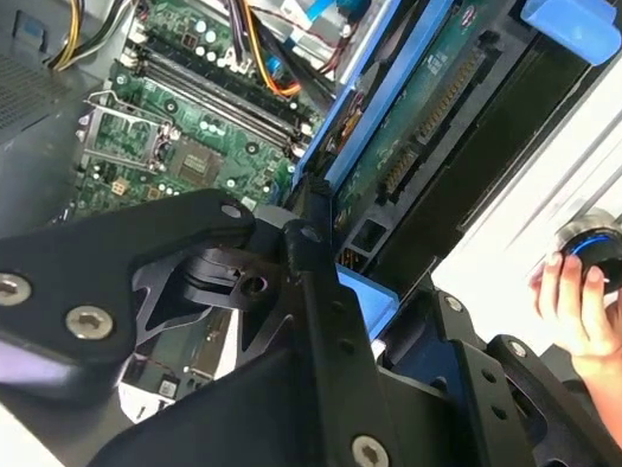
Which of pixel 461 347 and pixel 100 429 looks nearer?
pixel 100 429

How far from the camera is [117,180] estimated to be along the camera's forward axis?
43.3cm

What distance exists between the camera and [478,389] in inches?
3.40

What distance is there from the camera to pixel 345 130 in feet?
0.564

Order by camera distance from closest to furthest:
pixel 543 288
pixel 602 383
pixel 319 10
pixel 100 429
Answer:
1. pixel 100 429
2. pixel 319 10
3. pixel 543 288
4. pixel 602 383

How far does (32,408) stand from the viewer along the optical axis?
62 millimetres

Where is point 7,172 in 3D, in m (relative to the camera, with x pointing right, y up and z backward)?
(-0.191, 0.038, -0.301)

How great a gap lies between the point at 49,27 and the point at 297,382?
41.2 centimetres

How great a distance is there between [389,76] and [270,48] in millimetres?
207

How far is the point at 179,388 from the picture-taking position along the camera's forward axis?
37.1cm

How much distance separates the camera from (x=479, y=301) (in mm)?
516

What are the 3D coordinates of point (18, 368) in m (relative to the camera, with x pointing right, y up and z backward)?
(-0.038, -0.017, -0.061)

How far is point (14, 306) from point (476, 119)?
99 mm

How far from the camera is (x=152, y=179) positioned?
1.420 ft

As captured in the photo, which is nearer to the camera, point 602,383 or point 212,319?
point 212,319

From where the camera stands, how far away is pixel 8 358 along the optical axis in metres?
0.060

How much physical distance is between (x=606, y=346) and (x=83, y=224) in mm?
498

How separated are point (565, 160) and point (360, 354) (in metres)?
0.425

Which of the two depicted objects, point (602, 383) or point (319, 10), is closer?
point (319, 10)

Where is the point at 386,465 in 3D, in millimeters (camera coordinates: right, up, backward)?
(10, -31, -62)

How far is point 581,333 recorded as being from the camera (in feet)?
1.450

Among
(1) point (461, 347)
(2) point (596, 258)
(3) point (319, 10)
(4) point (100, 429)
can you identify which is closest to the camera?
(4) point (100, 429)
